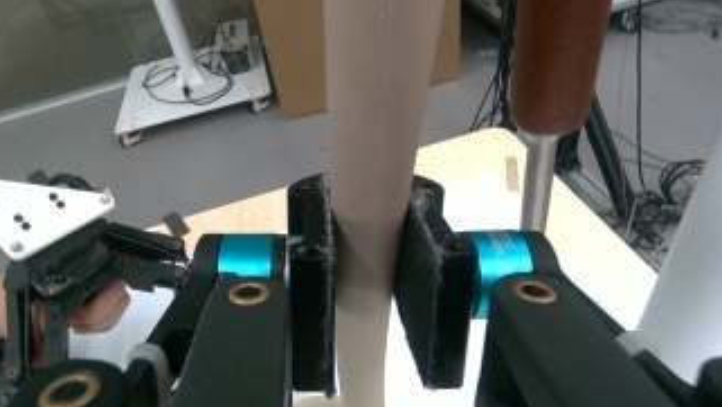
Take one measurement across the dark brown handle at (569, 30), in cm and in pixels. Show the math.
Actual size ~ 1.8 cm
Endpoints: (517, 26), (606, 33)
Apparent size = sqrt((606 - 517)**2 + (33 - 26)**2) = 89 px
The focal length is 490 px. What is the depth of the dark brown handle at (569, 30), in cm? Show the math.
Depth = focal length * actual size / apparent size = 490 * 1.8 / 89 = 9.9 cm
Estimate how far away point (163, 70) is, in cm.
236.4
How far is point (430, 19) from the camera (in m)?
0.066
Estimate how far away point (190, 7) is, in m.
2.319
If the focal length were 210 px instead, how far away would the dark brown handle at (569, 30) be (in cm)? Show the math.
Depth = focal length * actual size / apparent size = 210 * 1.8 / 89 = 4.2 cm
